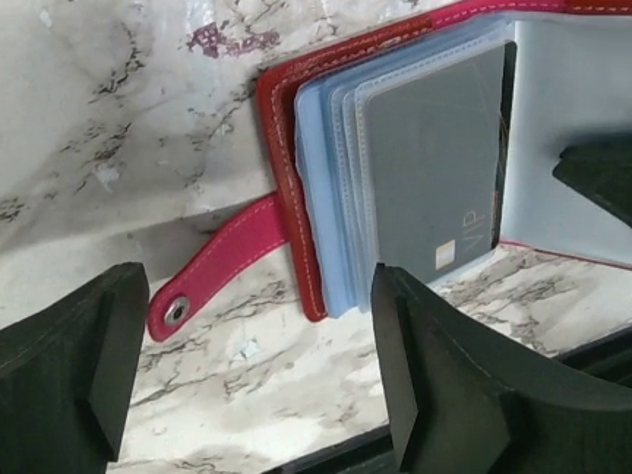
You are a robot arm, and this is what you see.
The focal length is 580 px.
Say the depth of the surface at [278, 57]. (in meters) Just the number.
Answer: 0.157
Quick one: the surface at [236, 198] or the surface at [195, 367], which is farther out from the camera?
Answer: surface at [195, 367]
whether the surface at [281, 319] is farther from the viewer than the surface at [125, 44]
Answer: Yes
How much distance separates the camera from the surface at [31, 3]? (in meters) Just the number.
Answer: 0.123
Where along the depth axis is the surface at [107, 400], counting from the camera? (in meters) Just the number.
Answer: 0.116
